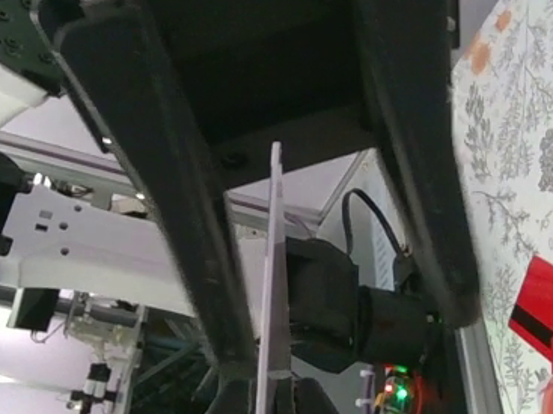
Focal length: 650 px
- What's the camera depth reading for the spot at pixel (186, 56)?
- 15.0cm
- Need the farther of the spot at pixel (86, 402) and the spot at pixel (253, 21) from the camera.
- the spot at pixel (86, 402)
- How far is it from the spot at pixel (86, 402) over to the spot at pixel (186, 56)?
- 380.5cm
- Would you say the spot at pixel (85, 237) lies more than 20cm from where the camera is? Yes or no?
- yes
- Say the depth of the spot at pixel (454, 158).
- 11.6cm
- The spot at pixel (470, 181) — depth?
- 55.1cm
